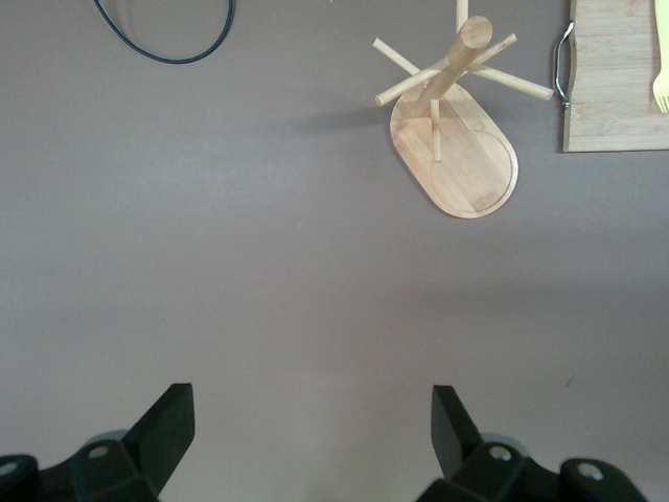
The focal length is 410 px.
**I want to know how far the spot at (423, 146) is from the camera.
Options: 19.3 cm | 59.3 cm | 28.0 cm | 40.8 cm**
59.3 cm

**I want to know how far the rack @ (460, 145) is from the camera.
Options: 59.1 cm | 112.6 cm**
59.1 cm

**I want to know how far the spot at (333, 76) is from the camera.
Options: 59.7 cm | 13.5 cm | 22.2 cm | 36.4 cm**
59.7 cm

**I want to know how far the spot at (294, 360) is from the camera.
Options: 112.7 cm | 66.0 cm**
66.0 cm

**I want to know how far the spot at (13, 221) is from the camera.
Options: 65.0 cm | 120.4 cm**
65.0 cm

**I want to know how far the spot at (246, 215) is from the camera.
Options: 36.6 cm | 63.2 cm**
63.2 cm

